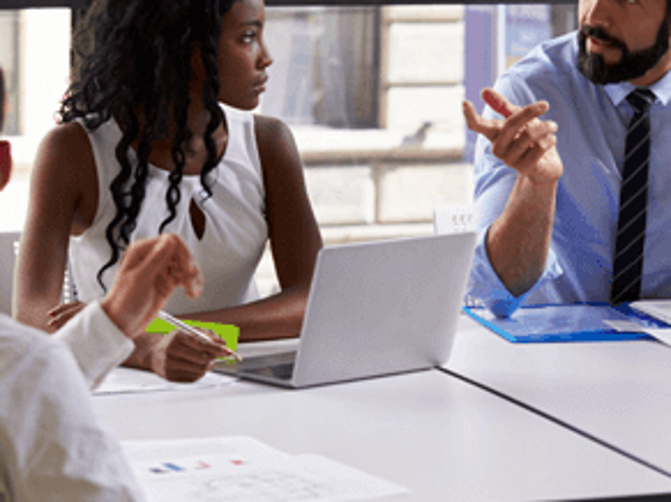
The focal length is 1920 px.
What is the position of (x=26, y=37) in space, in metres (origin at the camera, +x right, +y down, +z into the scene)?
(-0.82, -0.57, 5.21)

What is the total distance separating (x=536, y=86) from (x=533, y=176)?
0.42 meters

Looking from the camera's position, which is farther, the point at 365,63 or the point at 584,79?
the point at 365,63

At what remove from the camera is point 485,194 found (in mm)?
3124

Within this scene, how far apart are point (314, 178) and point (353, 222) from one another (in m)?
0.69

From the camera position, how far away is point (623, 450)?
2161 millimetres

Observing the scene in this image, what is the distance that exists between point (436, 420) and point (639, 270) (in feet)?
3.39

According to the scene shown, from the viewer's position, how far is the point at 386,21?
5238 mm

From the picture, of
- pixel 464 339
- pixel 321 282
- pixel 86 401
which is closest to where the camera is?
pixel 86 401

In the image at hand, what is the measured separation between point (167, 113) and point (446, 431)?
806mm

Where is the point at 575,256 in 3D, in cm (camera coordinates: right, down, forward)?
(41, 1, 325)

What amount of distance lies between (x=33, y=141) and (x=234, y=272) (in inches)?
121

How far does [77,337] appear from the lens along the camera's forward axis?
187 cm

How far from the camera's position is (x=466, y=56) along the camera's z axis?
5.54m

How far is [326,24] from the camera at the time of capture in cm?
558

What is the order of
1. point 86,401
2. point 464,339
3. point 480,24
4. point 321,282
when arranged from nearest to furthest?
point 86,401
point 321,282
point 464,339
point 480,24

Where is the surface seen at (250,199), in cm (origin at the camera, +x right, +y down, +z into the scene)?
(-13, -8, 295)

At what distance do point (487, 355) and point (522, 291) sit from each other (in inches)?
12.3

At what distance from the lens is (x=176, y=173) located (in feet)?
9.32

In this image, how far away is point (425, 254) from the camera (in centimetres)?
246

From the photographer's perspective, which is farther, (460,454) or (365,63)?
(365,63)

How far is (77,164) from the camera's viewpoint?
9.24ft
